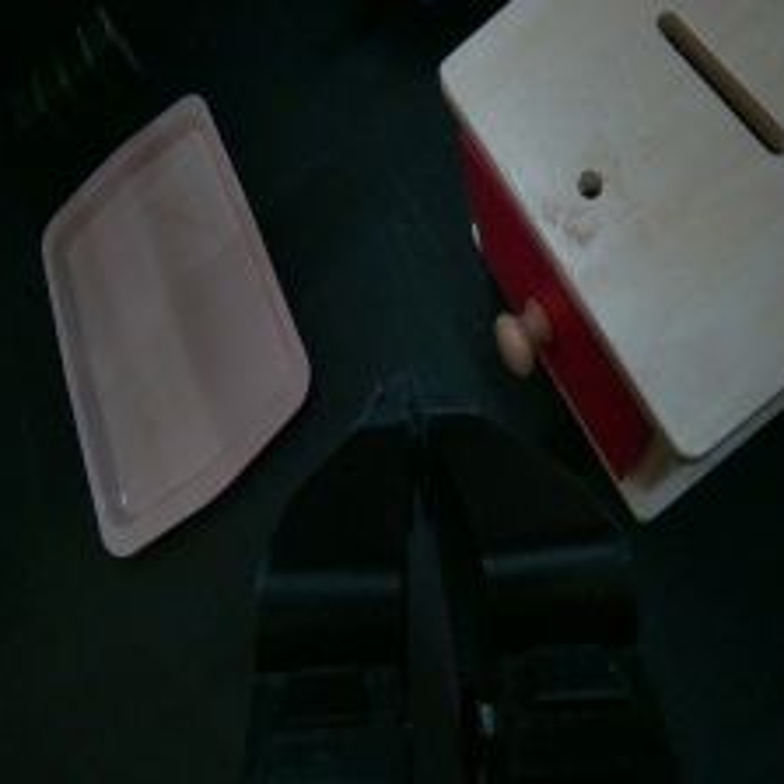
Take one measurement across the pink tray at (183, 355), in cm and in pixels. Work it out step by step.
True size: about 21.2 cm
Edges: (98, 169), (219, 486)
Apparent size = sqrt((219 - 98)^2 + (486 - 169)^2) = 339 px
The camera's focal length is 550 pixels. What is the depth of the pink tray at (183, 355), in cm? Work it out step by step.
Depth = focal length * true size / apparent size = 550 * 21.2 / 339 = 34.4 cm
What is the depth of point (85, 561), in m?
0.317
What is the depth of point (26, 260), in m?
0.408
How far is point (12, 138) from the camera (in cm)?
45.8
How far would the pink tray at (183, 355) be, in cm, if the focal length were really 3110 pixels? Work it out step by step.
Depth = focal length * true size / apparent size = 3110 * 21.2 / 339 = 194.5 cm
